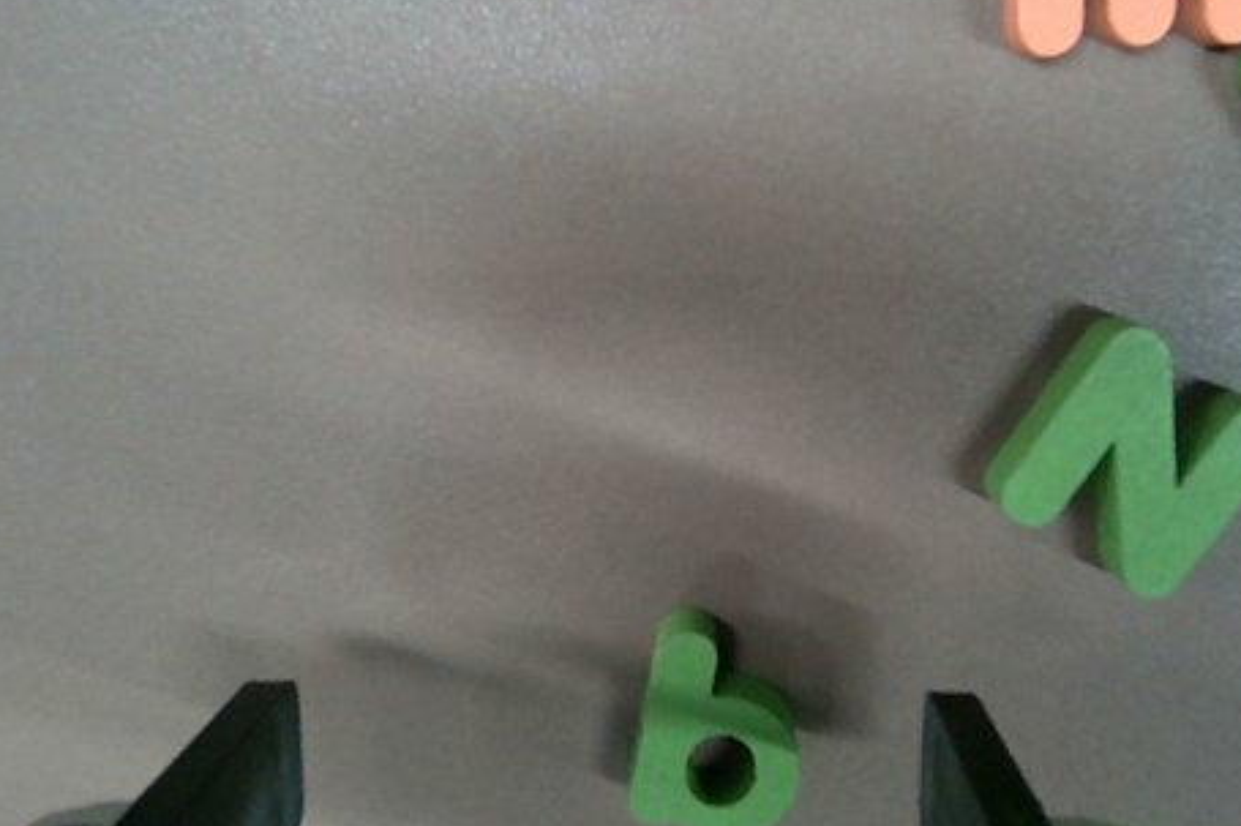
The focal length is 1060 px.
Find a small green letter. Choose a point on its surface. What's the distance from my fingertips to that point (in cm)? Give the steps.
Where the fingertips would meet: at (613, 741), depth ≈ 16.4 cm
Small green letter: at (715, 751), depth ≈ 16.3 cm
Forward = object depth - fingertip depth = 16.3 - 16.4 = -0.1 cm
Right of the fingertips ≈ 1.6 cm
Down from the fingertips ≈ 0.1 cm
Straight-line distance = sqrt(forward^2 + right^2 + down^2) = sqrt((-0.1)^2 + 1.6^2 + 0.1^2) = 1.6 cm
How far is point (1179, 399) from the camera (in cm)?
14.9
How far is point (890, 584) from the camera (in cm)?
15.6
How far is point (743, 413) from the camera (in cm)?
15.1
